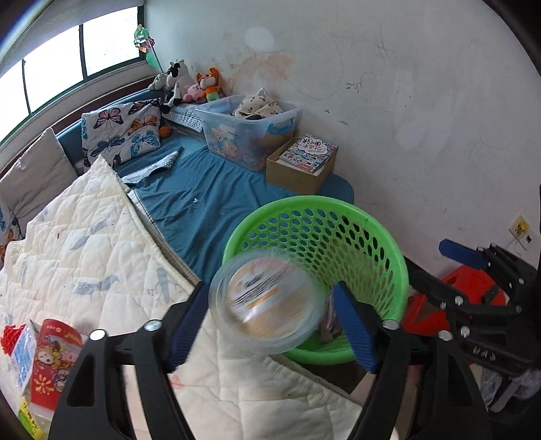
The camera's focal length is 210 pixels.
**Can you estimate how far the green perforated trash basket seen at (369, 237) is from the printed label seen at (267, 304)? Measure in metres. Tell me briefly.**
It comes to 0.287 m.

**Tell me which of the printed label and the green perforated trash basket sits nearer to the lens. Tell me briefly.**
Going with the printed label.

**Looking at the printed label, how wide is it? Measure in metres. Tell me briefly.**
Approximately 0.044 m.

